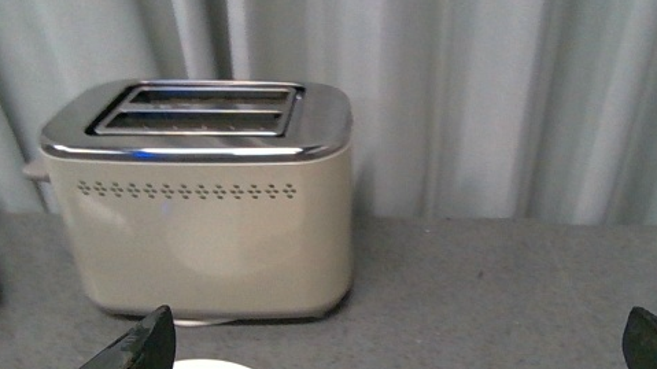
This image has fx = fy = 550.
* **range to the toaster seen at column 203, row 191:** 41.7 centimetres.
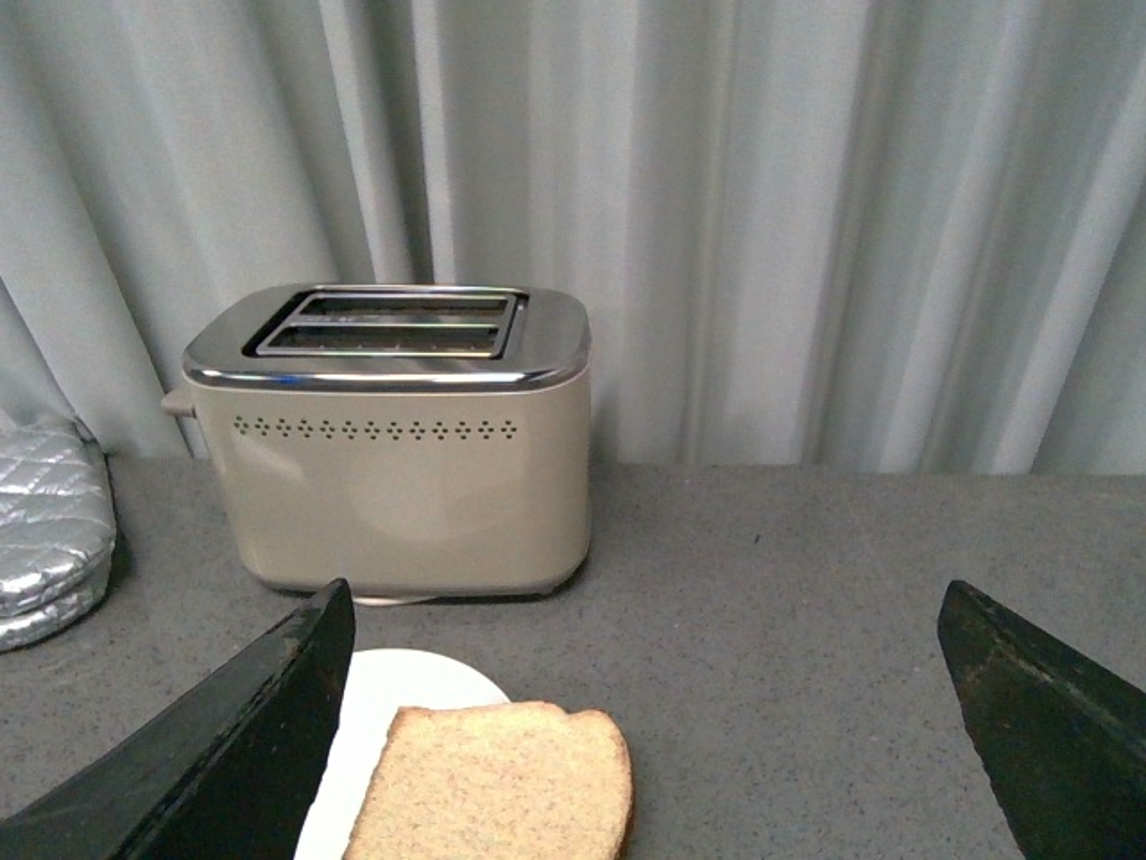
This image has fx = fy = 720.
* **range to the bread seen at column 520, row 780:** 35.2 centimetres.
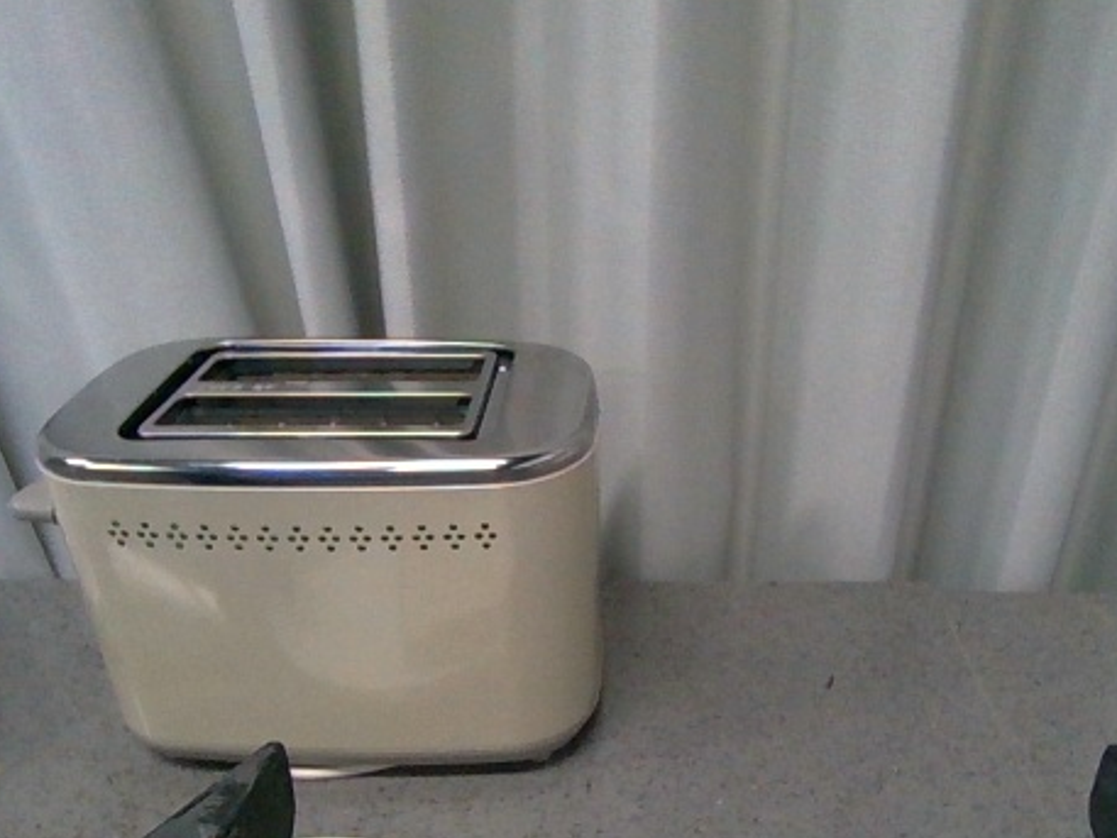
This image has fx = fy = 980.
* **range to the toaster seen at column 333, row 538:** 41.7 centimetres.
